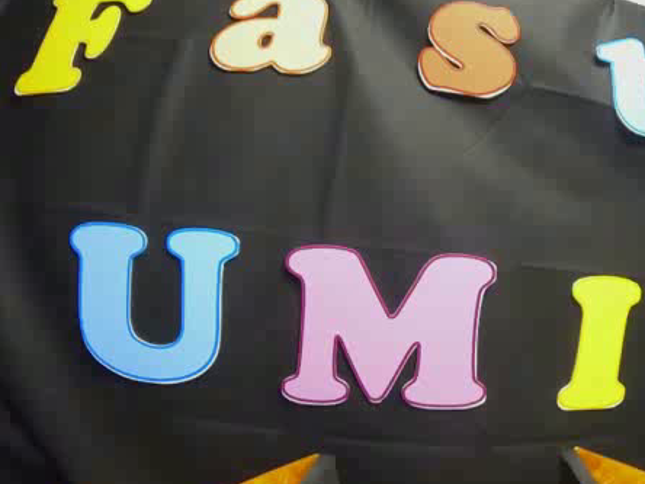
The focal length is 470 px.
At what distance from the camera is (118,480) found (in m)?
0.725

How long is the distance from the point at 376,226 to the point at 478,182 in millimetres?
185

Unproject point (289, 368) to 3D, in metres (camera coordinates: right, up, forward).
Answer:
(-0.060, -0.225, 0.718)

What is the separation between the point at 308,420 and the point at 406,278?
31.0cm

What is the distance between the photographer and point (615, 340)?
68.3 centimetres

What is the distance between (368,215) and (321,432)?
1.336ft

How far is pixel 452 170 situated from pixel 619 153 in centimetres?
32.8

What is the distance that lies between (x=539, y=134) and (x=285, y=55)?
472 mm

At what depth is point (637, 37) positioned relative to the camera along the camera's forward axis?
28.83 inches

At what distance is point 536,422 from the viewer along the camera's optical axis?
2.229 feet

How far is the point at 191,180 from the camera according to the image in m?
0.754

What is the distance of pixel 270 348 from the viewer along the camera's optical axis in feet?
2.370

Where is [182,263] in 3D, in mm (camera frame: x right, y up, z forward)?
(-233, -39, 743)

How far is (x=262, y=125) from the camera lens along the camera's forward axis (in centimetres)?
75.3

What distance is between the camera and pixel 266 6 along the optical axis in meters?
0.775

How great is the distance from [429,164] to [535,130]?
20.7cm

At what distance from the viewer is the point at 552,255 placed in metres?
0.704

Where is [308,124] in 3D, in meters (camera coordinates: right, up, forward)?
(-0.030, 0.218, 0.748)
